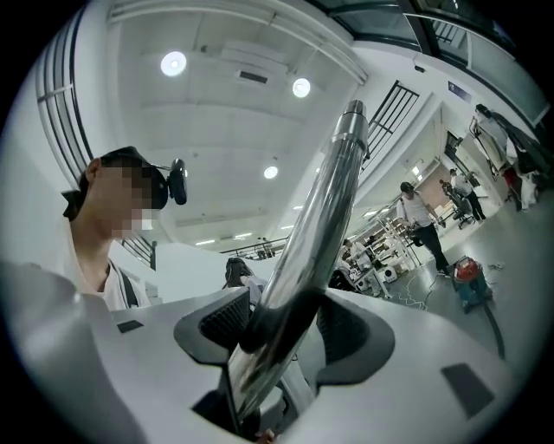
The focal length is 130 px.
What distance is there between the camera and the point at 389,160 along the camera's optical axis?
2.556 metres

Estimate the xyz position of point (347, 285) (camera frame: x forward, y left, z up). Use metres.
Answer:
(1.544, -0.890, -0.812)

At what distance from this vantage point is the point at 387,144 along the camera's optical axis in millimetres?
2433

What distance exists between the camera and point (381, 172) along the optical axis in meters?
2.809

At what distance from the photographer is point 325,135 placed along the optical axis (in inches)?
168.03

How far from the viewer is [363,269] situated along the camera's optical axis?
8.575 ft

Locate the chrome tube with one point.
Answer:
(322, 217)

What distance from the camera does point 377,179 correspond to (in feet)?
9.653

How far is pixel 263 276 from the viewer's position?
4270mm

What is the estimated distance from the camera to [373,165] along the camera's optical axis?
289.6cm

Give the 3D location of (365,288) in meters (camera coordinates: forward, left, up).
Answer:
(3.464, -2.673, -2.000)

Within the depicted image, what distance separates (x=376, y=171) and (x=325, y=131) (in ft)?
8.319
